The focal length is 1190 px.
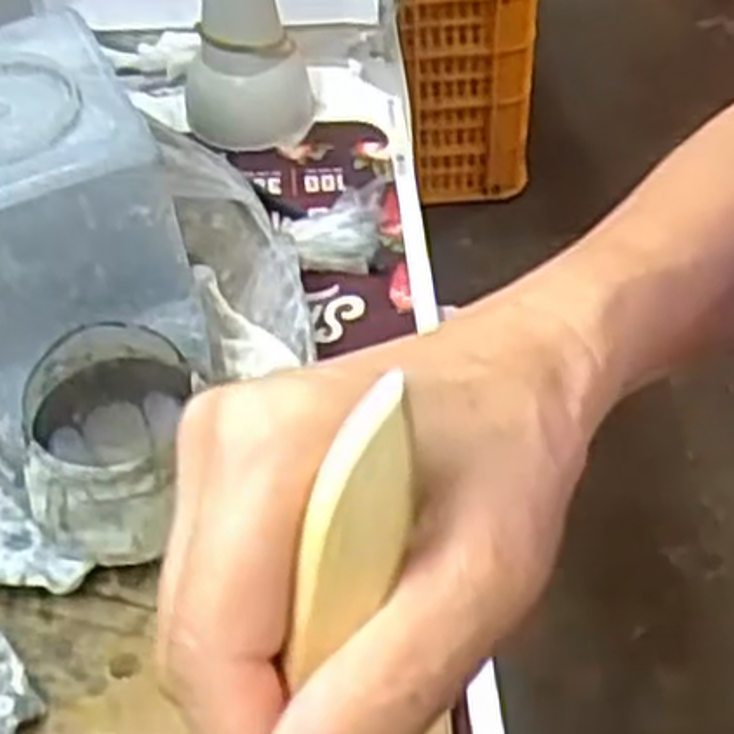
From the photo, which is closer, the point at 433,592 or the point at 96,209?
the point at 433,592

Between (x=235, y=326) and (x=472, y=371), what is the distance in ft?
0.978

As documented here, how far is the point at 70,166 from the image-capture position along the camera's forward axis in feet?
1.402

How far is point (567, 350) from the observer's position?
9.93 inches

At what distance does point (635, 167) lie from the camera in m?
1.969

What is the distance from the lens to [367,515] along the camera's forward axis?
199 mm

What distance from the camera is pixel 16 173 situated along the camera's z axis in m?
0.426

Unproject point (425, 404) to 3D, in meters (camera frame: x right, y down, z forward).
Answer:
(0.011, 0.007, 0.221)

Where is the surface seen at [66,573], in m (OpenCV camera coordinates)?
(-0.113, 0.078, 0.446)

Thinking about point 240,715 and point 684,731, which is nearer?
point 240,715

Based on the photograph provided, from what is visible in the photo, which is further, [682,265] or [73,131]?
[73,131]

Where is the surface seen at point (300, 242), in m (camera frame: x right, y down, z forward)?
(-0.032, -0.059, 0.565)

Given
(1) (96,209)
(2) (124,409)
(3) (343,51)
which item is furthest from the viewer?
(3) (343,51)

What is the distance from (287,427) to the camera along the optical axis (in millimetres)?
205

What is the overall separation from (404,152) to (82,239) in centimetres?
24.9

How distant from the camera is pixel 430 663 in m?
0.200

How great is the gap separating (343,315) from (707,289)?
0.921 feet

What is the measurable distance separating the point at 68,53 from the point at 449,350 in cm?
29.3

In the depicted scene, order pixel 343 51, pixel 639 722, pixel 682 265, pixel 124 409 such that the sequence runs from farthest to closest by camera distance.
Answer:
pixel 639 722, pixel 343 51, pixel 124 409, pixel 682 265

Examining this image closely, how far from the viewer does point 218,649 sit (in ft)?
0.653

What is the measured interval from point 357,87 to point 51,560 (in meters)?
0.351

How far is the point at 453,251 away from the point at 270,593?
146.7 centimetres

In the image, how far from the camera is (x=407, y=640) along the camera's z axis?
200 millimetres
